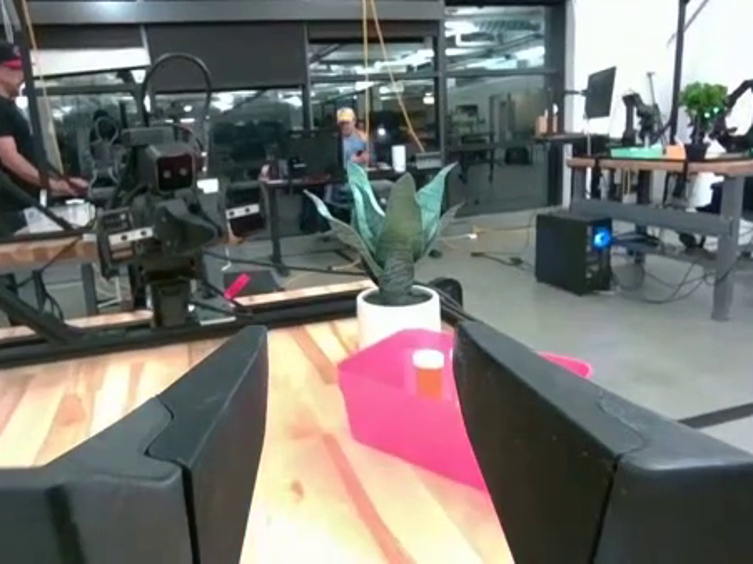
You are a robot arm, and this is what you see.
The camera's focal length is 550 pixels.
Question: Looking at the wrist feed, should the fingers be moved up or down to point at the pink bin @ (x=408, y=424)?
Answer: down

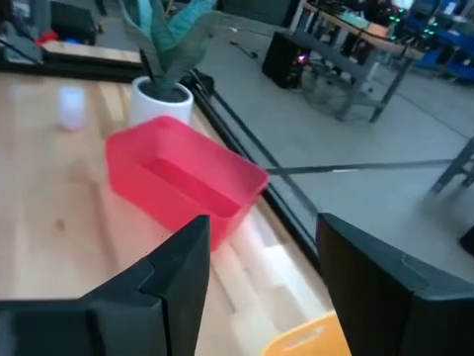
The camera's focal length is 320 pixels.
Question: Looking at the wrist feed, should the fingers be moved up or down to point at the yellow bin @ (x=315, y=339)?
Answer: down

